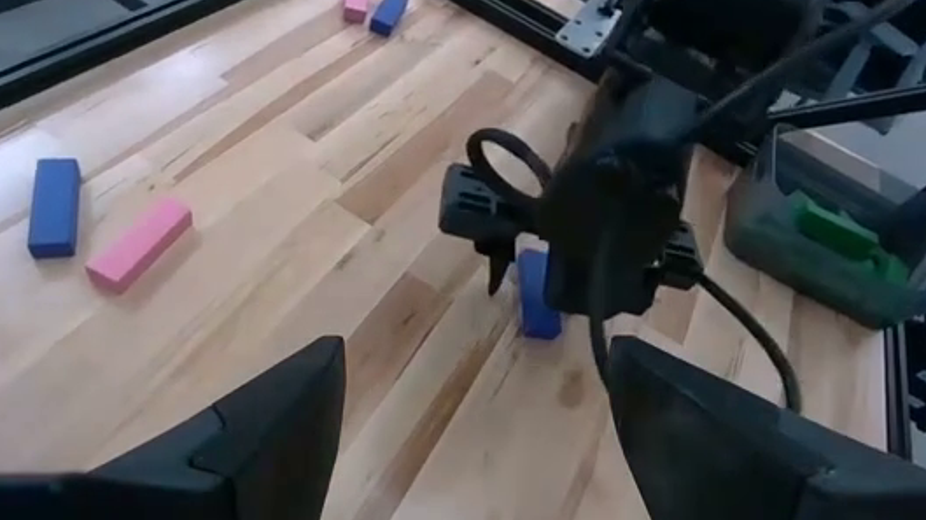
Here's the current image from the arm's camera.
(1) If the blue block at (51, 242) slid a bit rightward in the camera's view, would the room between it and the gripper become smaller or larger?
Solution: smaller
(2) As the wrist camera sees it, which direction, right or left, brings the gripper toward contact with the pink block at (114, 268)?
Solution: left
